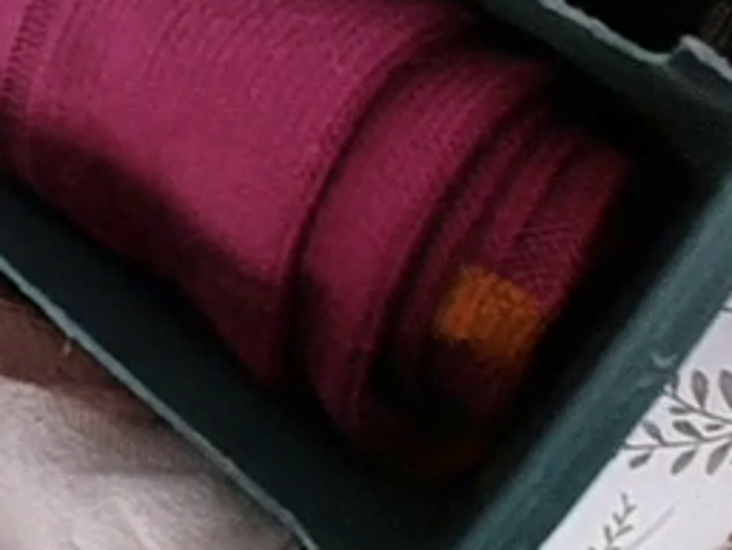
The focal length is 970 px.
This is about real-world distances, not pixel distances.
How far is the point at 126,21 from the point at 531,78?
5.0 cm

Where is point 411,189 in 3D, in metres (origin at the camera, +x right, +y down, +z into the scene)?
(0.005, -0.009, 0.106)

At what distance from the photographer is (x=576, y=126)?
112mm

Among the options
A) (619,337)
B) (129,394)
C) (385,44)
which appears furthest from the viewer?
(129,394)

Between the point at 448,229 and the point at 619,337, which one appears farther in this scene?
the point at 448,229

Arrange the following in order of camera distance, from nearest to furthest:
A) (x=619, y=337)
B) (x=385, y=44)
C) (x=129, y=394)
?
(x=619, y=337) → (x=385, y=44) → (x=129, y=394)

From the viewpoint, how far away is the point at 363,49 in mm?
106

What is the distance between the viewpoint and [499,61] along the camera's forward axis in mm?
111

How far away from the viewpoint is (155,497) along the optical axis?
12.6 centimetres

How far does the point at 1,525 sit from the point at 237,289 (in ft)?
0.174

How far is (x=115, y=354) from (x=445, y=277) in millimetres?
38

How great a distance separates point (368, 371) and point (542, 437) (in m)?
0.038

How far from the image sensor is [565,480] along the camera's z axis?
0.076m

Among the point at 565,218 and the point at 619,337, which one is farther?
the point at 565,218

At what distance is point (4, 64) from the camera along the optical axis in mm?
123

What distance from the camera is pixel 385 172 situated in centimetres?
10.7

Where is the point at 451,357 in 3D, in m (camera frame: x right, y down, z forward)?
(0.010, 0.010, 0.115)

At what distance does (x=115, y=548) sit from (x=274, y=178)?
0.055m

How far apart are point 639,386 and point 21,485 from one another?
0.308 feet

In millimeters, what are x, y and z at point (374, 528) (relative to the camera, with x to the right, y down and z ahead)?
(1, 28, 107)

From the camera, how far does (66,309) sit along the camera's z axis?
0.108 meters

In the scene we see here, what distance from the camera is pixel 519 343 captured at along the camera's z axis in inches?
4.34

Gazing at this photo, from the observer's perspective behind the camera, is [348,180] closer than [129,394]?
Yes
